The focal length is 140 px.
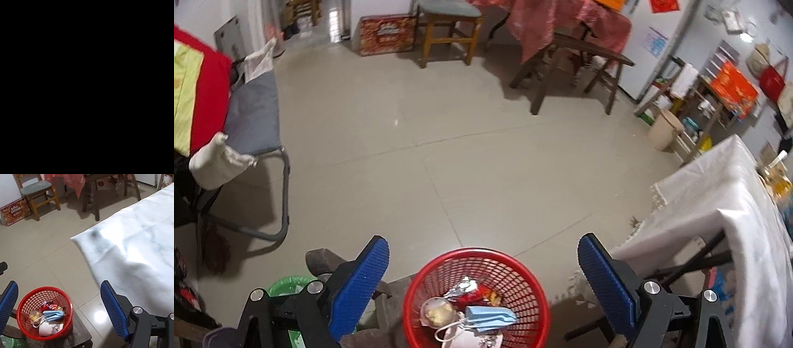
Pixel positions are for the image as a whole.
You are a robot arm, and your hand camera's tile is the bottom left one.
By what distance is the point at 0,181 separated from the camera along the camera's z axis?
140.4 cm

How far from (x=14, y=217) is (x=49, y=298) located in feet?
5.560

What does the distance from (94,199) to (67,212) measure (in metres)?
0.479

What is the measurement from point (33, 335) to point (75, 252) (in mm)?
871

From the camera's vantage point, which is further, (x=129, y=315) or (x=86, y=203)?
(x=86, y=203)

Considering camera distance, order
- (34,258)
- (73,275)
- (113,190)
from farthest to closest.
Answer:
(113,190)
(34,258)
(73,275)

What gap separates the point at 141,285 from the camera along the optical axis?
0.173 meters

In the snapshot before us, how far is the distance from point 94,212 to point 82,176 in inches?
17.63

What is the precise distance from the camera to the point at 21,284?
1038 mm

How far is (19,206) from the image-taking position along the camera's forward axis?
1684 millimetres

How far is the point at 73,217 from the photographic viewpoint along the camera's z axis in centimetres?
163.5

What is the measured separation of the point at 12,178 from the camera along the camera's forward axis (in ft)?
4.911

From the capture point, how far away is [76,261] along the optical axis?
3.797ft

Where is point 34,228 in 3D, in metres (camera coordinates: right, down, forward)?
(-0.652, -0.405, 1.581)

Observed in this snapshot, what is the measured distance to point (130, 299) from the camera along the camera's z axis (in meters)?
0.178

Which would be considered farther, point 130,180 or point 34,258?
point 130,180

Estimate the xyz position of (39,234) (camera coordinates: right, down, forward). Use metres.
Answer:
(-0.543, -0.298, 1.476)

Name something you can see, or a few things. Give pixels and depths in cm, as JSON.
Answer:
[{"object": "dark wooden stool", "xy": [77, 336], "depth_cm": 53.2}, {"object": "white cloth", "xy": [160, 251], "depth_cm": 19.3}]
